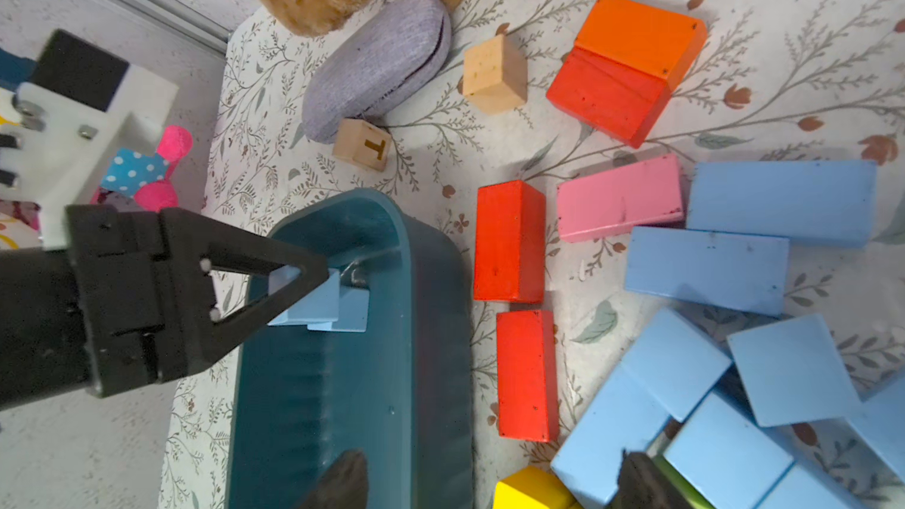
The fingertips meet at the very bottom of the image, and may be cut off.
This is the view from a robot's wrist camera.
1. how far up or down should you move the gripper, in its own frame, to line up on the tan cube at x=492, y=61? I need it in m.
Up by 0.075 metres
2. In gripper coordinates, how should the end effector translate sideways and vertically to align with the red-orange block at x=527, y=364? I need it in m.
Right by 0.016 metres and down by 0.055 metres
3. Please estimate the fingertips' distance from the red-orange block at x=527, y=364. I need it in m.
0.114 metres
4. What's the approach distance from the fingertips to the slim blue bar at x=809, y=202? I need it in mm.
84 millimetres
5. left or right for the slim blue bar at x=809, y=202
Right
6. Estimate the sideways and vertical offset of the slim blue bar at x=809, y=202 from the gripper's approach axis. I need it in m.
Right by 0.121 metres and up by 0.034 metres
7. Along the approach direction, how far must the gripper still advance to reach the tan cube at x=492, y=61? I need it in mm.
195 millimetres
